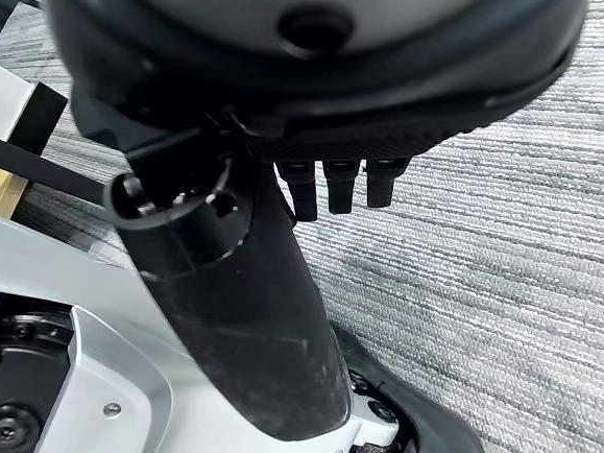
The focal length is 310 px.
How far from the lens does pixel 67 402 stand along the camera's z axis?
0.09 meters

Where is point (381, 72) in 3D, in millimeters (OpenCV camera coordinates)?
(11, -21, 44)

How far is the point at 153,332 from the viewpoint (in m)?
0.12

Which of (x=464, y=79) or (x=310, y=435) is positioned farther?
(x=310, y=435)

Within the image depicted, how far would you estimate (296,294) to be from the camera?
3.23 inches

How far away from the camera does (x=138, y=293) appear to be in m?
0.14

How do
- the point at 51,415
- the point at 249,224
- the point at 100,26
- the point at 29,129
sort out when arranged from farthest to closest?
the point at 29,129 > the point at 51,415 > the point at 249,224 > the point at 100,26

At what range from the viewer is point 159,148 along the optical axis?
0.06 metres

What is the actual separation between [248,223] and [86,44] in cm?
3.8

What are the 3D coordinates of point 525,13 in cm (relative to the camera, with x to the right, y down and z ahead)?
(2.6, -2.5, 3.8)

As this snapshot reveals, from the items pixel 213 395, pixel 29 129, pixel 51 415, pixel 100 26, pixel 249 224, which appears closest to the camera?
pixel 100 26

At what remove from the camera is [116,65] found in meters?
0.05

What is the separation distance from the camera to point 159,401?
10.4 centimetres

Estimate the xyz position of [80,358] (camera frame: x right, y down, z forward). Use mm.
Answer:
(-65, 39, 91)

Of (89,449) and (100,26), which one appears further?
(89,449)

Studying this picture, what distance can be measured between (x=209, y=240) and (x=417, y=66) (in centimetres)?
4.5

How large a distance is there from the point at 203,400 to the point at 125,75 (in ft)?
0.38

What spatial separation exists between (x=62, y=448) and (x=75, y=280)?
0.176 ft

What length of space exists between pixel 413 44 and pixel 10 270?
126mm

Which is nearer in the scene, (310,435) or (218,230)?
(218,230)

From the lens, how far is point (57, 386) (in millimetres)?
91

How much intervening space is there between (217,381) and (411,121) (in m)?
0.08

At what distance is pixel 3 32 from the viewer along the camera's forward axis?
1.09 metres
